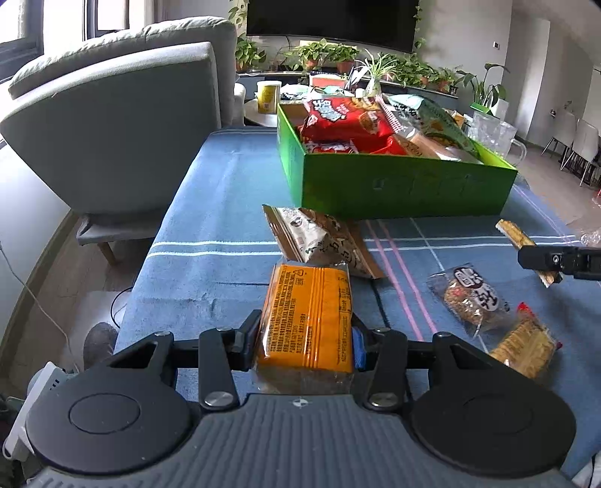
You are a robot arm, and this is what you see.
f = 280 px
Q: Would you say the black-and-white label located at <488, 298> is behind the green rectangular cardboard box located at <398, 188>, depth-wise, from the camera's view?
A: no
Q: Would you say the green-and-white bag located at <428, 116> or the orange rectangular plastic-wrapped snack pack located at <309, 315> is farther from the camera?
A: the green-and-white bag
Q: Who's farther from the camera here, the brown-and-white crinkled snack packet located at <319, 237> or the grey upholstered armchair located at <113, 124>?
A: the grey upholstered armchair
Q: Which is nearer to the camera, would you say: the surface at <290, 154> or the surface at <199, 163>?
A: the surface at <290, 154>
